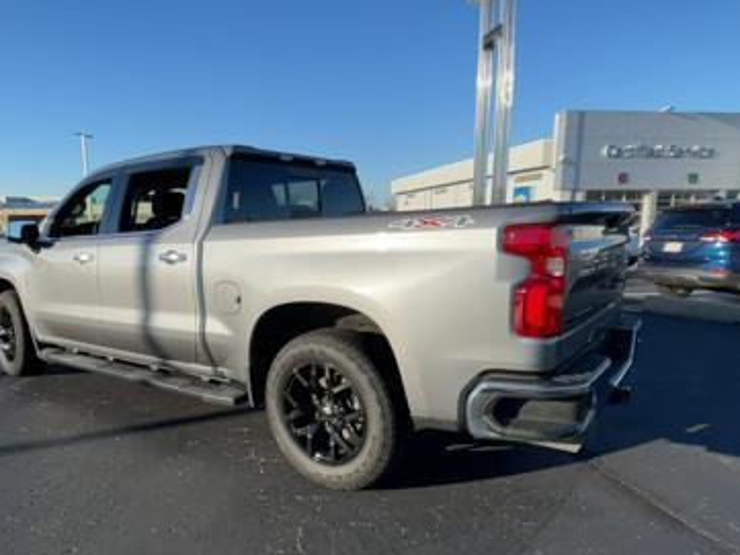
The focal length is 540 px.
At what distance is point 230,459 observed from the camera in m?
3.36

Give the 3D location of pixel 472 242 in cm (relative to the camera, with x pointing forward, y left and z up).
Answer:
(248, -44, 15)

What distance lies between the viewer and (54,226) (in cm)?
466

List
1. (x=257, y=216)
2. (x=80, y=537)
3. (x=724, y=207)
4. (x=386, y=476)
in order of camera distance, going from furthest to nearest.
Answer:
(x=724, y=207), (x=257, y=216), (x=386, y=476), (x=80, y=537)

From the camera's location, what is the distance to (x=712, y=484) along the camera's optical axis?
10.8ft

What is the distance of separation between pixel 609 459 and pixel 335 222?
91.2 inches

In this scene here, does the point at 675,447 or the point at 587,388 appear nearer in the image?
the point at 587,388

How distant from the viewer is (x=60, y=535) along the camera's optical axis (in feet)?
8.10

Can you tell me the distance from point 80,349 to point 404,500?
123 inches

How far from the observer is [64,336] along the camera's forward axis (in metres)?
4.47

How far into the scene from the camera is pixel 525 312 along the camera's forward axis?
2462 mm

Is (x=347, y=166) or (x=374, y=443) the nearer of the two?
(x=374, y=443)

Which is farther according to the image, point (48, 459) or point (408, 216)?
point (48, 459)

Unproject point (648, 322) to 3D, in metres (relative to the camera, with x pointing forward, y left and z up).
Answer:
(7.98, -3.78, -0.64)

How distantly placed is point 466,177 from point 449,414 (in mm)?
41818

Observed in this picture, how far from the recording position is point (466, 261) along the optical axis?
8.18ft

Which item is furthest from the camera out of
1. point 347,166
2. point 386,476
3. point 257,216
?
point 347,166

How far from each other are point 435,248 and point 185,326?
1826mm

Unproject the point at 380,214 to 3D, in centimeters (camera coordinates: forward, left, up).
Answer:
(290, -4, 33)

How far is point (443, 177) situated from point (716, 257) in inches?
1624

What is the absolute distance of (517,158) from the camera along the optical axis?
108ft

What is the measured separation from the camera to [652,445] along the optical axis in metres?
3.82

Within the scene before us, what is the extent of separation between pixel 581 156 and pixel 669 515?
95.7 ft
